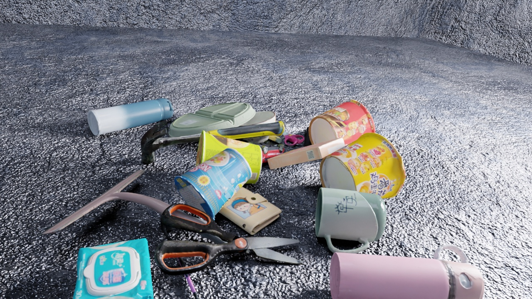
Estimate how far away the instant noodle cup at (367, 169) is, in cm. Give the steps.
Endpoints: (319, 168), (404, 168)
Physical span ≈ 16.6 cm
Apparent span = 404 - 319 = 85 px
Focal length ≈ 380 px
Depth = focal length × physical span / apparent span = 380 × 16.6 / 85 = 74.2 cm
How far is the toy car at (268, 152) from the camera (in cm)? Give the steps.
Endpoints: (262, 158), (284, 146)
Physical span ≈ 5.9 cm
Apparent span = √((284 - 262)² + (158 - 146)²) = 25 px
Depth = focal length × physical span / apparent span = 380 × 5.9 / 25 = 89.7 cm
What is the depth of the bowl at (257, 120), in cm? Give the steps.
Endpoints: (246, 122), (275, 122)
Physical span ≈ 7.4 cm
Apparent span = 275 - 246 = 29 px
Depth = focal length × physical span / apparent span = 380 × 7.4 / 29 = 97.0 cm
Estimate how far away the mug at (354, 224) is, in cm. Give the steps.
Endpoints: (314, 220), (386, 220)
Physical span ≈ 11.9 cm
Apparent span = 386 - 314 = 72 px
Depth = focal length × physical span / apparent span = 380 × 11.9 / 72 = 62.8 cm
